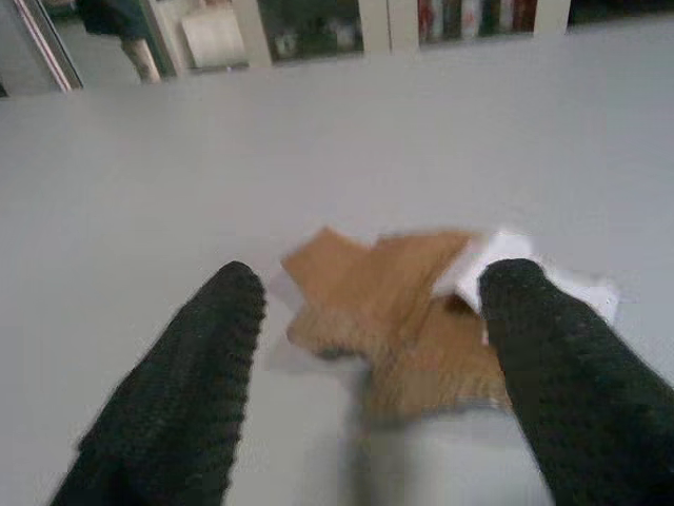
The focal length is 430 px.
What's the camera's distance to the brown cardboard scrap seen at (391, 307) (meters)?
0.179
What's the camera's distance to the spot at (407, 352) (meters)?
0.162
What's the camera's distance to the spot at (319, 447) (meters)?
0.144
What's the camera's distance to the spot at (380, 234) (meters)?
0.231
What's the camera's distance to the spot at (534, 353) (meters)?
0.077
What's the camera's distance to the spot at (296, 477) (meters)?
0.138
